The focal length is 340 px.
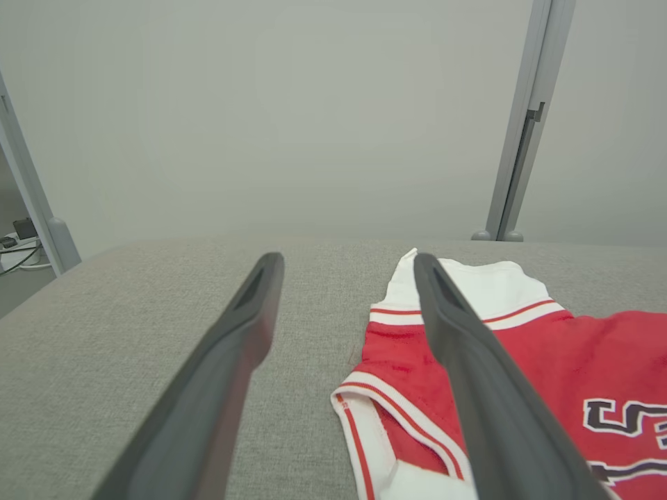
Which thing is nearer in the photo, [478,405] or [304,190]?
[478,405]

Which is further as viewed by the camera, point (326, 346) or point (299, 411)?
point (326, 346)

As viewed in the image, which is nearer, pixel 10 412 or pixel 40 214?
pixel 10 412

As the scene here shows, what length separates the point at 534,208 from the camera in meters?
0.690

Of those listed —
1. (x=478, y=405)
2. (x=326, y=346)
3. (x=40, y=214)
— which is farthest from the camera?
(x=40, y=214)

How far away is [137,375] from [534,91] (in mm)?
714

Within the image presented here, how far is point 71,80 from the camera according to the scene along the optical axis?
2.198 ft

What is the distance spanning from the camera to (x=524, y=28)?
52.8 cm

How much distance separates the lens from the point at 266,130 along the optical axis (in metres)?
0.671

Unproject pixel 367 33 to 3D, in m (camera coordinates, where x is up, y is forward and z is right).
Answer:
(0.373, 0.564, 0.059)

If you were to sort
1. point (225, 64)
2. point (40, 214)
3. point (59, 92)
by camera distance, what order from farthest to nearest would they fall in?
point (40, 214) → point (59, 92) → point (225, 64)

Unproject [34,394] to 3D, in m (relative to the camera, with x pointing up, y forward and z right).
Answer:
(-0.102, 0.247, -0.210)

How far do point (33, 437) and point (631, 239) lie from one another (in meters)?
0.983

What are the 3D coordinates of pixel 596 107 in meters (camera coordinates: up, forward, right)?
(0.263, 0.573, 0.486)

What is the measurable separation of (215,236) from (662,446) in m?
0.476

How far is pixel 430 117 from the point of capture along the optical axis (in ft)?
2.031

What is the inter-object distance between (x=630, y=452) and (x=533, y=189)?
60.1cm

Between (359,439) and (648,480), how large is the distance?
15.7 cm

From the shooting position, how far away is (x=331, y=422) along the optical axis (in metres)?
0.212

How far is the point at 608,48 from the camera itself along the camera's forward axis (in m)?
0.523

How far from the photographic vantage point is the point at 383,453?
190 millimetres

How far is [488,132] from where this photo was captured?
62.1 centimetres

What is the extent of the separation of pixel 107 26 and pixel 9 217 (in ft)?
4.013
